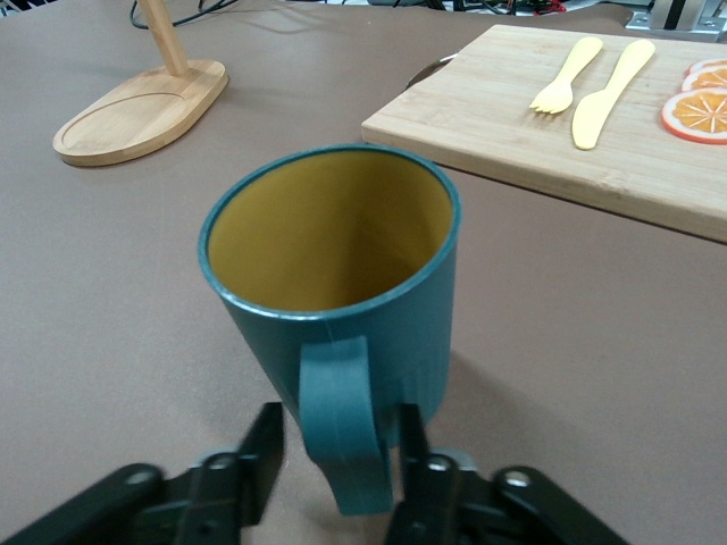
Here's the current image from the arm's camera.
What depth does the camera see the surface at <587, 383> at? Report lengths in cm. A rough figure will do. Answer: 19 centimeters
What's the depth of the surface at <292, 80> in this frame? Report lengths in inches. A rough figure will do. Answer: 19 inches
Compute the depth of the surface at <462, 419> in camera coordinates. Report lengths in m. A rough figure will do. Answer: 0.19 meters
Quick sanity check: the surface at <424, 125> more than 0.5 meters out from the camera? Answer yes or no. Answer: no
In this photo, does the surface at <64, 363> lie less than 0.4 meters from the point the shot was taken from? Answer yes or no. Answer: yes
